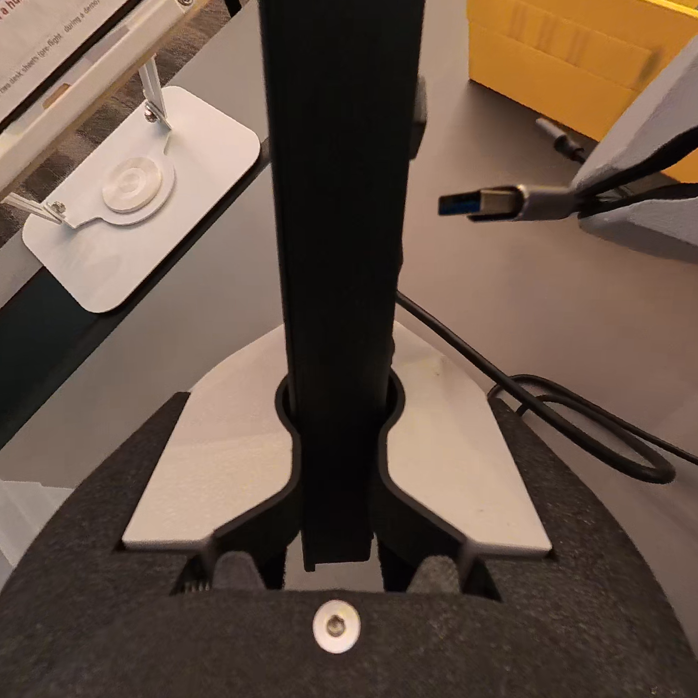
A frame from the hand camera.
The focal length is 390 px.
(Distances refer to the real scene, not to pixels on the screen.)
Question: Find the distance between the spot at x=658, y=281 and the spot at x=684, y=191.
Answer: 21.2 centimeters.

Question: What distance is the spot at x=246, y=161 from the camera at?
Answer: 36.2 centimeters.

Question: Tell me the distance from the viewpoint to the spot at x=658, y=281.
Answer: 26.8 centimeters.

